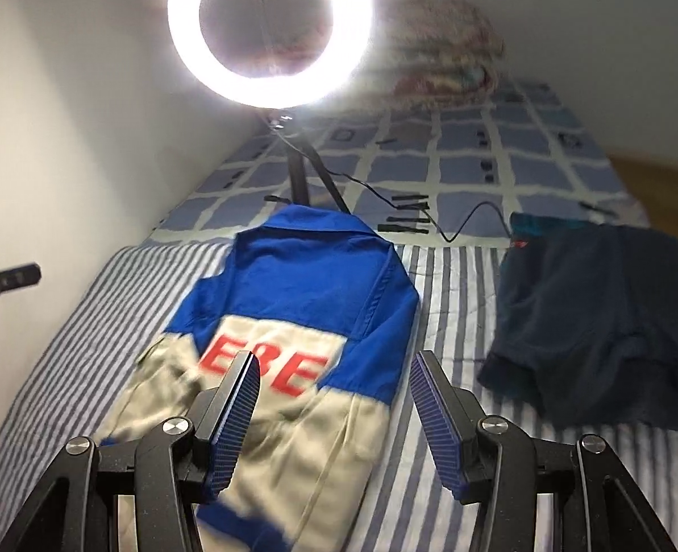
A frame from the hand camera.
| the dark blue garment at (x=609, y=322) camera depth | 0.234 meters. |
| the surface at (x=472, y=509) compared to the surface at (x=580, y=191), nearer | The surface at (x=472, y=509). |
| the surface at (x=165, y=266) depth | 0.539 meters. |
